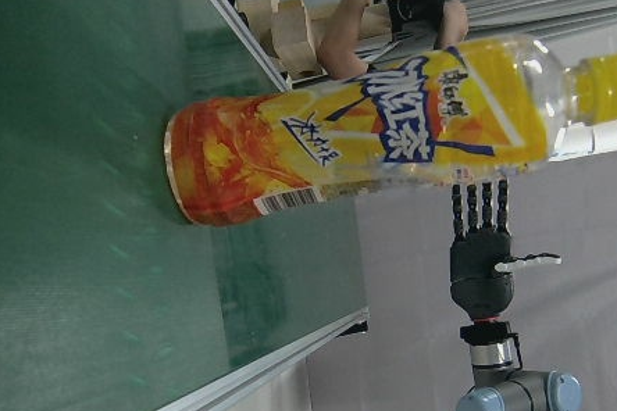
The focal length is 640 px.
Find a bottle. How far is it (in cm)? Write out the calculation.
Position in the image: (484, 108)
Endpoints: (391, 68), (411, 183)
Size in the image = √((411 - 391)² + (183 - 68)²) = 117 px
Actual size ≈ 5.6 cm
Distance = focal length × actual size / size in the image = 640 × 5.6 / 117 = 30.6 cm
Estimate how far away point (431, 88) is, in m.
0.298
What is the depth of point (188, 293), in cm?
33.2
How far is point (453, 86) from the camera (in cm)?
29.4
